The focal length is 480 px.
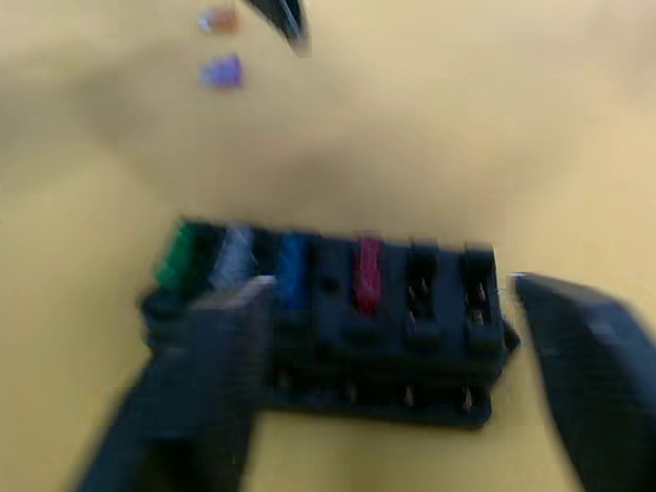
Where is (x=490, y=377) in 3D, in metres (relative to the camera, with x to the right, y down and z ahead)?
(0.045, 0.037, 0.130)

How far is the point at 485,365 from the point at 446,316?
0.055 ft

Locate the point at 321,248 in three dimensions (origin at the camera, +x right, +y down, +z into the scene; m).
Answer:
(-0.002, 0.001, 0.141)

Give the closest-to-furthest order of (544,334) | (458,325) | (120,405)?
(120,405), (544,334), (458,325)

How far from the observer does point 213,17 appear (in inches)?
10.31

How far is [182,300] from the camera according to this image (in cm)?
13.4

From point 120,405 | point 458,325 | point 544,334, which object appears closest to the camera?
point 120,405

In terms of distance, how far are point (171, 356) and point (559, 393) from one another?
67mm

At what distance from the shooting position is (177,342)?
7.3 centimetres

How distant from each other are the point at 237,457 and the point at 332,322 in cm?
5.6

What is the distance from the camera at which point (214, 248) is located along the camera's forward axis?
0.457 ft

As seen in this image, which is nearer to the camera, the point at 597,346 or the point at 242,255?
the point at 597,346

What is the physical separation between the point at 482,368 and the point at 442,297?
2.2 cm

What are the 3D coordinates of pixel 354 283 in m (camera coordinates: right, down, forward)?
(0.008, 0.011, 0.136)

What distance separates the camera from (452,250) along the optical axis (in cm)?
14.3

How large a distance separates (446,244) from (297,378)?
75mm

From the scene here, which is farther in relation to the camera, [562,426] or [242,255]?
[242,255]

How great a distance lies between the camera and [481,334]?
0.124 m

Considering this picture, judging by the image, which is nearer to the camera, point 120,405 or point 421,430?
point 120,405

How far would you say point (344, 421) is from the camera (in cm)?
14.1

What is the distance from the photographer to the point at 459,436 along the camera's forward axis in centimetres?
13.7

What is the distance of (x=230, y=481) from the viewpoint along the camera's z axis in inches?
2.92

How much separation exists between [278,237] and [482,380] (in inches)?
2.77
